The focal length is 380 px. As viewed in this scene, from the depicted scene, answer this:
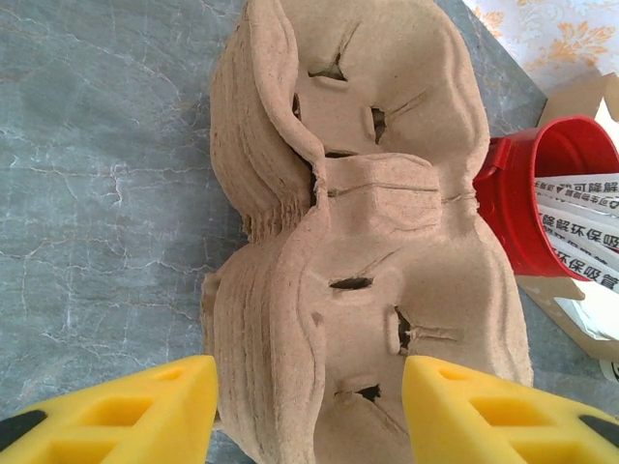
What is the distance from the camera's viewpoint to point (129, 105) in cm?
20.7

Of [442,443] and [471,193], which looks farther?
[471,193]

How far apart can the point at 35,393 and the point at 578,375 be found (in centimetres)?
47.9

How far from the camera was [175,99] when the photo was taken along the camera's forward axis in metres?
0.220

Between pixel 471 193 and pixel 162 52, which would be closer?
pixel 471 193

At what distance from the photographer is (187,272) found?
0.711 feet

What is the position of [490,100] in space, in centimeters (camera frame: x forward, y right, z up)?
(35.7, 17.6, 12.6)

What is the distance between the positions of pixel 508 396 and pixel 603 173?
0.229 m

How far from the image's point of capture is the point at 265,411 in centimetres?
11.9

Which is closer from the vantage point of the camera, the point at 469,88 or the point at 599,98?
the point at 469,88

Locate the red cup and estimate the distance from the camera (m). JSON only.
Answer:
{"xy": [527, 203], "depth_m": 0.190}

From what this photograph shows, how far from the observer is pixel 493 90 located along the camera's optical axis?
36.1cm

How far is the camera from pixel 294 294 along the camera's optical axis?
122 millimetres

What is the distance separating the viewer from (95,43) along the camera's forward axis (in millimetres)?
201

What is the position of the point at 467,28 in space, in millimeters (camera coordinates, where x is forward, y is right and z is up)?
(348, 151, 189)

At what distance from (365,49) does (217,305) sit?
0.142 m

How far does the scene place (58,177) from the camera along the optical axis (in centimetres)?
19.0

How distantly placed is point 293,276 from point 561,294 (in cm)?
30.6
